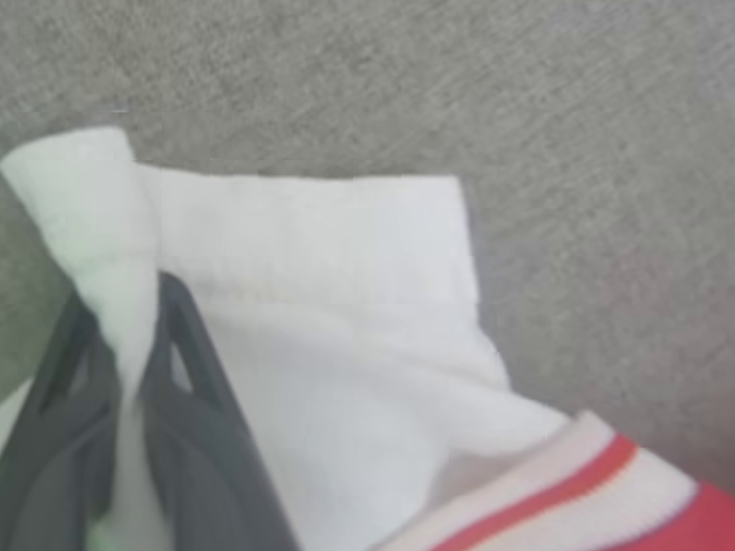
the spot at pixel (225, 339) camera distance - 10.7 cm.
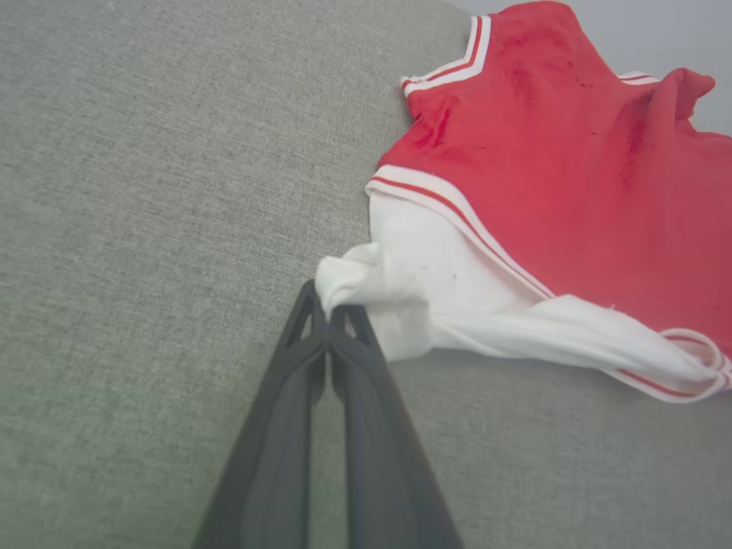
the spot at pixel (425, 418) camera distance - 13.4 cm.
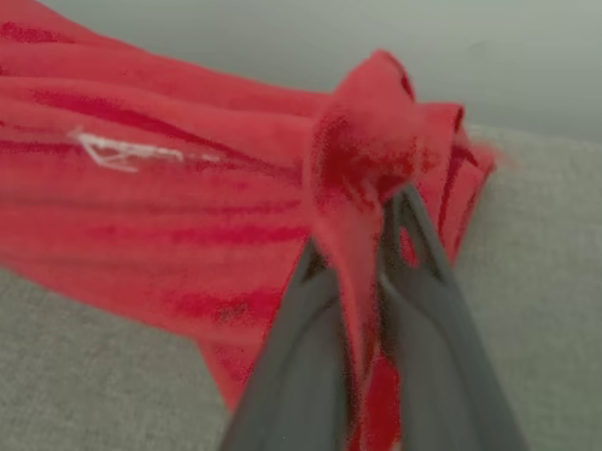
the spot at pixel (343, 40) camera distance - 35.3 cm.
